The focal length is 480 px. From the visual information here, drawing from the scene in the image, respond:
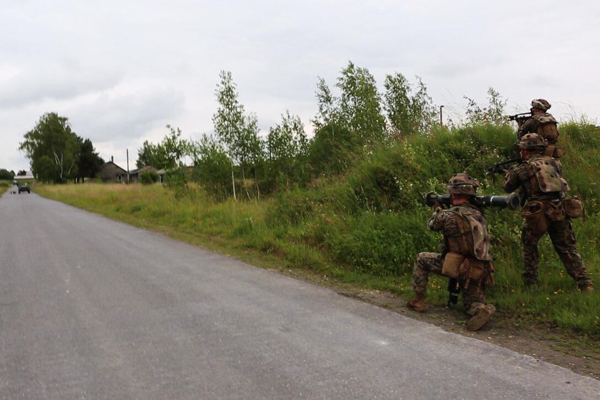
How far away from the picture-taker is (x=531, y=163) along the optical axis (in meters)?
5.58

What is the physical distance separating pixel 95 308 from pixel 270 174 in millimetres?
13858

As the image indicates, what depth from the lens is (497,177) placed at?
8188 millimetres

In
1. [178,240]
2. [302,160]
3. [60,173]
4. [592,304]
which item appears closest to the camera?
[592,304]

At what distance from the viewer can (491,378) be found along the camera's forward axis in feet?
11.8

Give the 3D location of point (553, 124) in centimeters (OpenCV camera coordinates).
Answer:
(317, -94, 603)

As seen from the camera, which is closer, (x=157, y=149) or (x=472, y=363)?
(x=472, y=363)

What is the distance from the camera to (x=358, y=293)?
21.0ft

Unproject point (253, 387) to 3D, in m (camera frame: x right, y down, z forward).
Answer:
(-0.34, 1.37, 3.52)

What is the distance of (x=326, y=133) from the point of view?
56.8 ft

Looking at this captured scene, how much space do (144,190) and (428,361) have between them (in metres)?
27.5

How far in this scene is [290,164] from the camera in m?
19.1

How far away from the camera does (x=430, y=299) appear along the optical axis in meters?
5.78

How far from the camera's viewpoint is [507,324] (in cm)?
489

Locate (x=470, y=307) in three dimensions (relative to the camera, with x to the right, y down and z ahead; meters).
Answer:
(1.79, 1.12, 5.05)

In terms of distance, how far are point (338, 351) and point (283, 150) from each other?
15515mm

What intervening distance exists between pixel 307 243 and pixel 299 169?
900 cm

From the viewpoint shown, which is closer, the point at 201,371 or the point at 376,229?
the point at 201,371

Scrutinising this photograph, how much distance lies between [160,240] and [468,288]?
8.66m

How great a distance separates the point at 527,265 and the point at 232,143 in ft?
50.5

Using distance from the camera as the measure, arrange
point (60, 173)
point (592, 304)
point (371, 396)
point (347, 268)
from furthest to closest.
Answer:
point (60, 173), point (347, 268), point (592, 304), point (371, 396)

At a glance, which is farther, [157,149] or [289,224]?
[157,149]

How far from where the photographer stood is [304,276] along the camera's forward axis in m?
7.59
